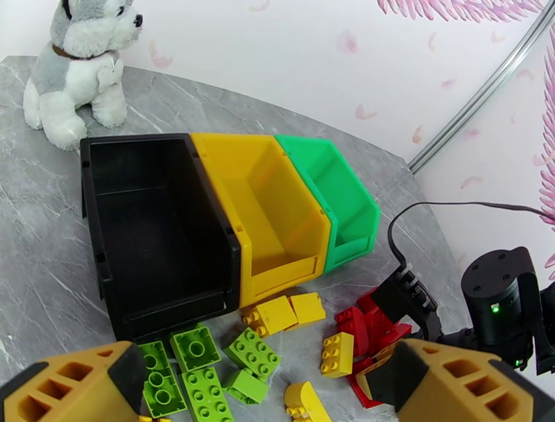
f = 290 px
For someone behind the camera facing the same way, is the black bin near column 166, row 248 on their right-hand side? no
Which of the image's two halves, left or right, should you print if you want the black bin near column 166, row 248 out of the print? right
